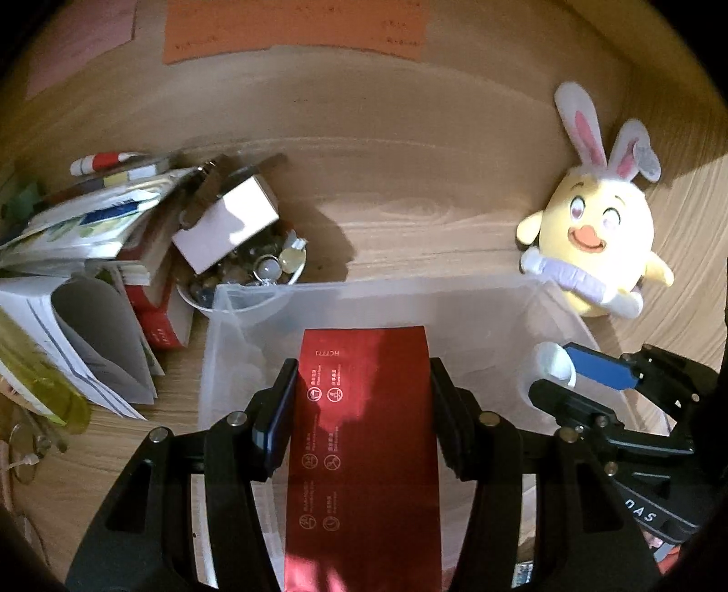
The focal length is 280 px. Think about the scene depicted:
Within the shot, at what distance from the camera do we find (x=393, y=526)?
6.6 cm

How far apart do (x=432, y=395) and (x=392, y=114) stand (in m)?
0.218

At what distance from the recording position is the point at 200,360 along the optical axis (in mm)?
196

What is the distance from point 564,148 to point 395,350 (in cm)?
34.9

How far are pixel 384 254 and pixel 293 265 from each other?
132 mm

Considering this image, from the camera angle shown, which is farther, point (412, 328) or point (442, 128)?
point (442, 128)

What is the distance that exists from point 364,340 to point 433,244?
0.769 feet

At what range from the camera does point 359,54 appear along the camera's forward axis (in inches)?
6.24

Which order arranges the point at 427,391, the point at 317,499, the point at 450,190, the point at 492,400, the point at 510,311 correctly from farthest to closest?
the point at 450,190, the point at 510,311, the point at 492,400, the point at 427,391, the point at 317,499

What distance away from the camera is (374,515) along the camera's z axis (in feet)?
0.228

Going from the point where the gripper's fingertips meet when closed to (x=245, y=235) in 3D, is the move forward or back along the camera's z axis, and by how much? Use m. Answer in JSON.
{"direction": "forward", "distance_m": 0.040}

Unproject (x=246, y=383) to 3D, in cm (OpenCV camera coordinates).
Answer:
(-7.6, 5.7, 16.4)

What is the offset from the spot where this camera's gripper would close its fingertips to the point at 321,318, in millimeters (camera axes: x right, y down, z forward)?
(-28, -19, 51)

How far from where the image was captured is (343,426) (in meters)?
0.091

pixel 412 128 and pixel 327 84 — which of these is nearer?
pixel 327 84

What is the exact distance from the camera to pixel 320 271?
288mm

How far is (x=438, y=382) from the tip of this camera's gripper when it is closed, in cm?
4.4

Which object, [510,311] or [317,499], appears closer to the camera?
[317,499]

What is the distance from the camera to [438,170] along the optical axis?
0.253m

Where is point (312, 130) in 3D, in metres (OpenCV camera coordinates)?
(-0.042, -0.134, 0.198)

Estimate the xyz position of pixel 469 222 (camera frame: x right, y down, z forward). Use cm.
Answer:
(12.7, -8.7, 31.0)

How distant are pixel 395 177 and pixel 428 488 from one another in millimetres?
247

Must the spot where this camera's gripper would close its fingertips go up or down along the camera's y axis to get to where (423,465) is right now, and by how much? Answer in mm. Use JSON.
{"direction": "down", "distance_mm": 23}

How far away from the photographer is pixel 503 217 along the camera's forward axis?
316 mm

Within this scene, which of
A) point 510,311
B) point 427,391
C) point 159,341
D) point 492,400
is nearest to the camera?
point 427,391

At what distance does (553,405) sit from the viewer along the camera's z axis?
116 mm

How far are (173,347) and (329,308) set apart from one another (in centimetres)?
14.8
